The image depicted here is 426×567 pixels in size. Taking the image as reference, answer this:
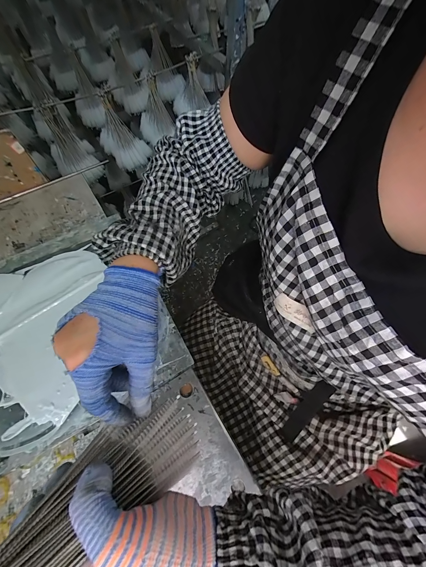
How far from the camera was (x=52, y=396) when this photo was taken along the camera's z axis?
0.357m

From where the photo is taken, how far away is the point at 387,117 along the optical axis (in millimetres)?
166

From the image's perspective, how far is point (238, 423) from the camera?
1.479 ft

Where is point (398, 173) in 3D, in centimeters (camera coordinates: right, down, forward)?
(13.0, -7.7, 17.0)

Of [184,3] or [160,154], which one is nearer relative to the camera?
[160,154]

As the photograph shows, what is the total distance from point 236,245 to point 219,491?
3.551ft

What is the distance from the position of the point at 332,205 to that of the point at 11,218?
59.7cm

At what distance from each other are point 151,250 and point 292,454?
15.68 inches

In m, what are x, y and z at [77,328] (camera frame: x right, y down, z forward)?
(-0.112, 0.037, 0.201)

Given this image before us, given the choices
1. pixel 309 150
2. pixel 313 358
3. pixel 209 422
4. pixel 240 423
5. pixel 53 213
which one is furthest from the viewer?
pixel 53 213

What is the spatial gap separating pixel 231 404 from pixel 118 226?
0.392m

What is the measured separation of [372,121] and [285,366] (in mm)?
343

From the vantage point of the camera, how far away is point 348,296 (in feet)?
0.719

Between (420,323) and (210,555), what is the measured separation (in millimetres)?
220

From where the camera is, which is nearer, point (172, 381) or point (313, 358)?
point (313, 358)

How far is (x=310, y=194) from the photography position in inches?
8.59

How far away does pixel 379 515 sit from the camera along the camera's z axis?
21.4cm

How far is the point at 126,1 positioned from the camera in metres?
0.849

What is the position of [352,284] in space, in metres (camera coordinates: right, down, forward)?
(0.126, 0.001, 0.219)

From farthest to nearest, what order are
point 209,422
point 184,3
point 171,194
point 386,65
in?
point 184,3, point 209,422, point 171,194, point 386,65

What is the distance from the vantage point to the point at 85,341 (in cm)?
19.1

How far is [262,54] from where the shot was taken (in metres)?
0.254
